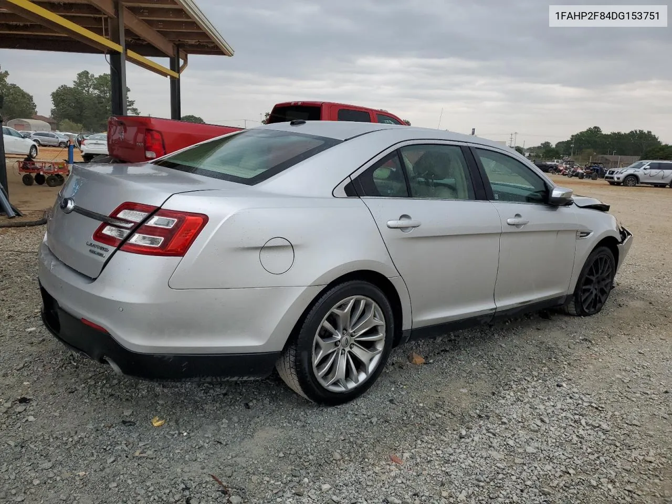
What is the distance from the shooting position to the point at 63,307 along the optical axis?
2.56 m

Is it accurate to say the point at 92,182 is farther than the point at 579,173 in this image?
No

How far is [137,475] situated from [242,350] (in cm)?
68

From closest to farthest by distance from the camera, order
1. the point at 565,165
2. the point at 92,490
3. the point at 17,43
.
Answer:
the point at 92,490, the point at 17,43, the point at 565,165

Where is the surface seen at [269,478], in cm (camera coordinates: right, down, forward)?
(-29, 99, 231)

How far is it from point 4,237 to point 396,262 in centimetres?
574

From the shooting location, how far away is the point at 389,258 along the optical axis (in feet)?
9.55

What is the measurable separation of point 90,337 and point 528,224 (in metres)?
2.91

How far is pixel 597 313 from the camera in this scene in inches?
194

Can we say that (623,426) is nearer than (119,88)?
Yes

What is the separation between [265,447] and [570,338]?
2.80 m

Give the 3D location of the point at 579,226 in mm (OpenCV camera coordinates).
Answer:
(1989, -208, 4316)

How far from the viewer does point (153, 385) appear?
3006mm

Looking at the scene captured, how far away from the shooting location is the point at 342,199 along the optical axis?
281cm

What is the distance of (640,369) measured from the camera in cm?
373

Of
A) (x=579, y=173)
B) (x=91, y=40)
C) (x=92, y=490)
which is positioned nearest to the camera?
(x=92, y=490)

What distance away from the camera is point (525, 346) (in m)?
4.02

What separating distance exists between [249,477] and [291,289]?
33.4 inches

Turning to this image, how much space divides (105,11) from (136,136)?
14.1 feet

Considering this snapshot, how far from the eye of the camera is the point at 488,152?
3.82m

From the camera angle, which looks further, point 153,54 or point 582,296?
point 153,54

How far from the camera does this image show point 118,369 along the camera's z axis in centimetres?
239

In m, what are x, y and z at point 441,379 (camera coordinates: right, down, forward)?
(0.67, 0.81, 3.38)
